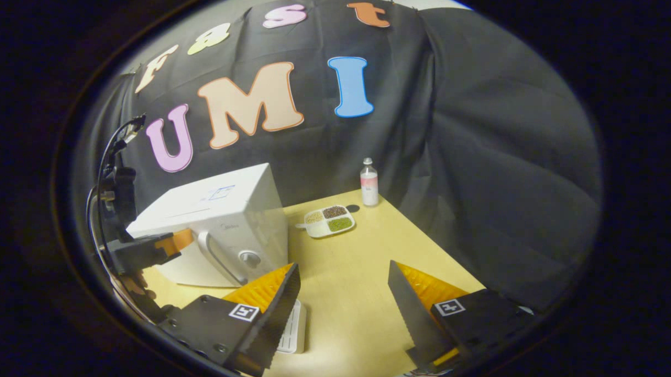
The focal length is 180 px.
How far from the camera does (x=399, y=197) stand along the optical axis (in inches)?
33.24

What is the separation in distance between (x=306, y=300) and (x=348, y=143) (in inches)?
23.91

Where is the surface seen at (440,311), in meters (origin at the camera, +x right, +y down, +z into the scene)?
(0.054, 0.071, 0.055)

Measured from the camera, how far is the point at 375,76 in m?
0.548

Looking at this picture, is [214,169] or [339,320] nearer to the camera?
[339,320]

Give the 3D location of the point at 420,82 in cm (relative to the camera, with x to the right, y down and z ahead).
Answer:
(37.7, -55.0, 58.2)

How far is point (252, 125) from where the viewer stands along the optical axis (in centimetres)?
53.6

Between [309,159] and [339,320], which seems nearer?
[339,320]

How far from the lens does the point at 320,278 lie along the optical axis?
364mm

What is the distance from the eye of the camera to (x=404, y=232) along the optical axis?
0.461m

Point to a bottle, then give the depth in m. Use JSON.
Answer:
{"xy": [369, 182], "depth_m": 0.580}

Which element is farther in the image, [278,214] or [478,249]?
[478,249]

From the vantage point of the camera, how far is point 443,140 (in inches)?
26.05

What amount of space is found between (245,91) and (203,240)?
0.552 meters

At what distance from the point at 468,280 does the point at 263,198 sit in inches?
20.03

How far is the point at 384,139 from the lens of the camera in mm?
676

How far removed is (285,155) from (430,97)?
0.701 metres

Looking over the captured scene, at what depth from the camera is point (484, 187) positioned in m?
0.517
